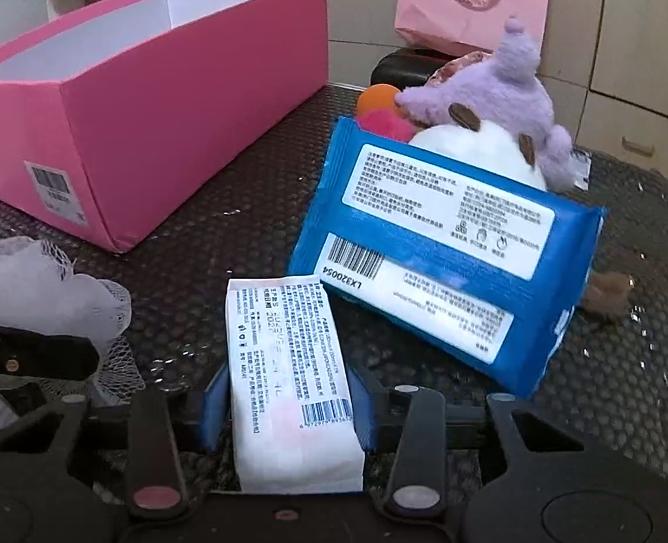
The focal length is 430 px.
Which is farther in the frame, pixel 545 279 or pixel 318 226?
pixel 318 226

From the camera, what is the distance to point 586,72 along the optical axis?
0.851 m

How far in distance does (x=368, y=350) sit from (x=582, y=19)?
1.012 m

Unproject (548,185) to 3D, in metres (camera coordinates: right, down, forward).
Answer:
(0.129, -0.050, 0.237)

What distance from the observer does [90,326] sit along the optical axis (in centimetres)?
14.4

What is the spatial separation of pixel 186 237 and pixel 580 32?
1.014 metres

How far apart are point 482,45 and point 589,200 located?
655 mm

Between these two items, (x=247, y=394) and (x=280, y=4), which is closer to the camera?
(x=247, y=394)

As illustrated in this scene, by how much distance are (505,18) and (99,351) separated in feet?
3.003

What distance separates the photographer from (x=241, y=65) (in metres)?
0.275

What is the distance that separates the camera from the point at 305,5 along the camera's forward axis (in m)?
0.319

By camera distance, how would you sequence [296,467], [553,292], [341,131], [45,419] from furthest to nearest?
[341,131] > [553,292] > [296,467] > [45,419]

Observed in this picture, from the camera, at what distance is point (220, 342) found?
19.2cm

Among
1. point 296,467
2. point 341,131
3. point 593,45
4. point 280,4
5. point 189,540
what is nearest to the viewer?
point 189,540

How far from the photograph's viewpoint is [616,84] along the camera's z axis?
2.740 ft

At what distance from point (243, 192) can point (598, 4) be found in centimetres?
97.7

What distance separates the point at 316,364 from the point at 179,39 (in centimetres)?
19.2

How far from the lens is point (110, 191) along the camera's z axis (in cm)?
20.8

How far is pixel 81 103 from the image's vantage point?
0.169 m

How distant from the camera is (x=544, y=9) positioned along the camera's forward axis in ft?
2.291

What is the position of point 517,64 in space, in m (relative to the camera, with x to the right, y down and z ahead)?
(0.093, -0.101, 0.187)

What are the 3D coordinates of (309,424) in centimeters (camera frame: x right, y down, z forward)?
(-0.7, 4.5, 12.5)

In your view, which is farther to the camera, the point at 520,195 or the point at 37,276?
the point at 520,195
